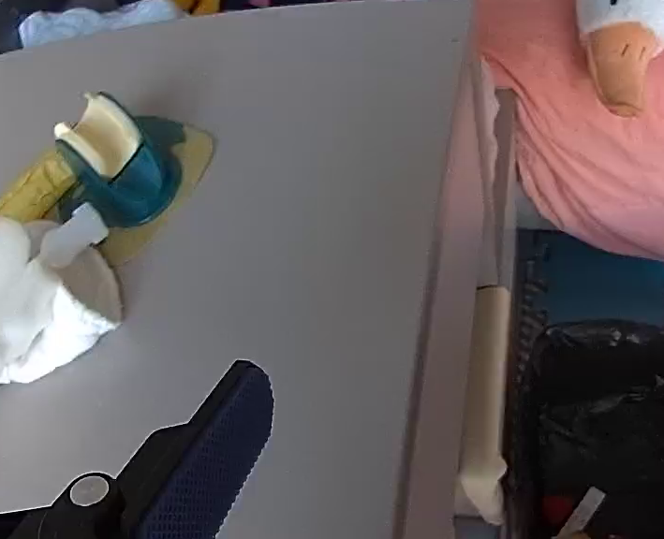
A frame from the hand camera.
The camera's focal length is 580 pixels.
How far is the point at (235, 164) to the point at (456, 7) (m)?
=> Roughly 0.145 m
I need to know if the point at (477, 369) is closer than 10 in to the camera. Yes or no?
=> No
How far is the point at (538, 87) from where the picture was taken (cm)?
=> Roughly 65.2 cm
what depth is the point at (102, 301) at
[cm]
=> Roughly 23.7 cm
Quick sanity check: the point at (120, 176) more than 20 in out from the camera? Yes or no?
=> No
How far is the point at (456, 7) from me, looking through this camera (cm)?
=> Roughly 28.6 cm
